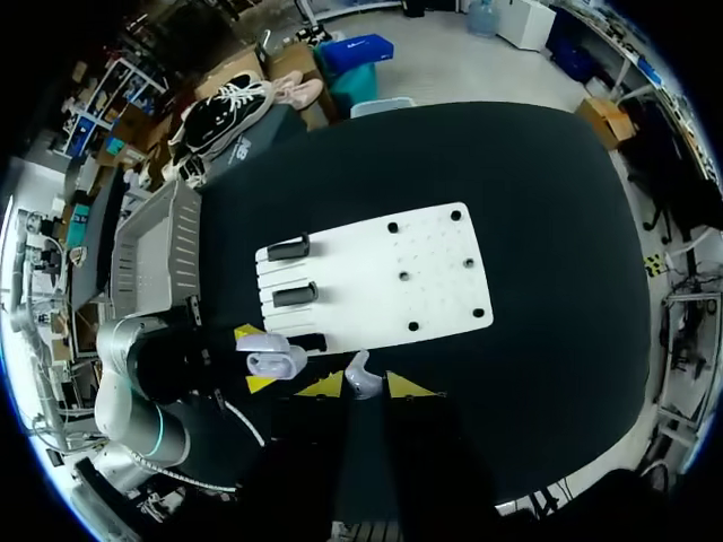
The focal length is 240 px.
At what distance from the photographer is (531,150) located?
26.5cm

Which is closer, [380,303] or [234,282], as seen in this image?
[380,303]

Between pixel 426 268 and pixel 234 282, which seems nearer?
pixel 426 268

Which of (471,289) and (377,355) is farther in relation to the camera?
(377,355)

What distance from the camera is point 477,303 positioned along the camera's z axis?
0.865 ft

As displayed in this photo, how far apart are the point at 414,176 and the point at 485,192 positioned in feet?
0.33

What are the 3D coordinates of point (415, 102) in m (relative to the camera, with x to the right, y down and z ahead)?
(0.293, -1.089, 1.103)

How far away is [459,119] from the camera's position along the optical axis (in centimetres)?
29.0

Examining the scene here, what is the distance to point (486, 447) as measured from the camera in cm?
25.2

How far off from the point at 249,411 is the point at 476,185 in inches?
19.22

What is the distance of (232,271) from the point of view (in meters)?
0.34

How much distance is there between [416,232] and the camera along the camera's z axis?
0.28m

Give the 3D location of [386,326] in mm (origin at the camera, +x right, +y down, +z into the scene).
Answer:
(25, 52, 282)

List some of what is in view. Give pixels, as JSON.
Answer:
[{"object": "small pale earbud", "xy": [358, 375]}]

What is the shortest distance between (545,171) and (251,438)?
2.148 feet

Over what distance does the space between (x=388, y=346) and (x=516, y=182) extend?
0.29 meters

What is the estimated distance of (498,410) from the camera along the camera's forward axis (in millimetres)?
255

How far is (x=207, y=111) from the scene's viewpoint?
426 millimetres
